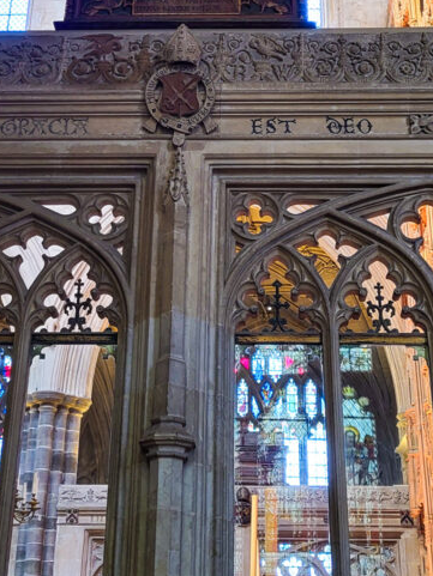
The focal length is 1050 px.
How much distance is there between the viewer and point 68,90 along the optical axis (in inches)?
281

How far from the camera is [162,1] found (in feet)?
26.3

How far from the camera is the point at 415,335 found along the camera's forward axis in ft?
21.1

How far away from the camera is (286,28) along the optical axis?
7.84 m

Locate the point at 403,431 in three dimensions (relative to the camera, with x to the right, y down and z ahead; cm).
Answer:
(344, 262, 1983)

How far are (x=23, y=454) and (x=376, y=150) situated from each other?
12419 mm

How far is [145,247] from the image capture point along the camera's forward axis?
6.69m

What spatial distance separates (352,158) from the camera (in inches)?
271

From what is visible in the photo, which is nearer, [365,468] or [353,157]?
[353,157]

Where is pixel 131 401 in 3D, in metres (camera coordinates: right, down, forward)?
(-0.50, 0.66, 6.28)

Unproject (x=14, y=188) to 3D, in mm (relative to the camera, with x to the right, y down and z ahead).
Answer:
(-1345, -664, 6973)

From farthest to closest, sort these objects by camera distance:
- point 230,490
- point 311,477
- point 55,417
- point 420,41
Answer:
point 311,477
point 55,417
point 420,41
point 230,490

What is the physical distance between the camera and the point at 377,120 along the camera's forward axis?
7022mm

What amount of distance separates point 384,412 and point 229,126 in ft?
60.6

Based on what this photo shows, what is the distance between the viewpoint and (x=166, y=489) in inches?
232

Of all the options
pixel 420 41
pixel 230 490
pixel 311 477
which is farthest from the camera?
pixel 311 477

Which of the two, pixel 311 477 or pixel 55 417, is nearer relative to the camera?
pixel 55 417

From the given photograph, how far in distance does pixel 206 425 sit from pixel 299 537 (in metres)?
14.0

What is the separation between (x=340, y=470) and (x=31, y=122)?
10.1 feet

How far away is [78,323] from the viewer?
257 inches

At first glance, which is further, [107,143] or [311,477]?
[311,477]

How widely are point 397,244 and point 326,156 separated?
2.48ft

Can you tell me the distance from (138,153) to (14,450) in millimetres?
2095
